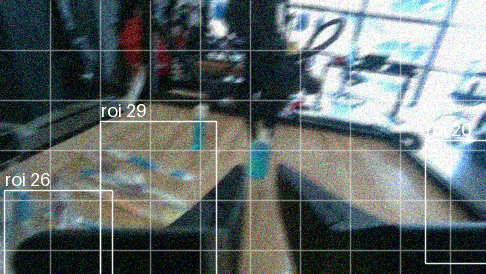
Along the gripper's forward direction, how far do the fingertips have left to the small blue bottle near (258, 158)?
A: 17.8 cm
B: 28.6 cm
B
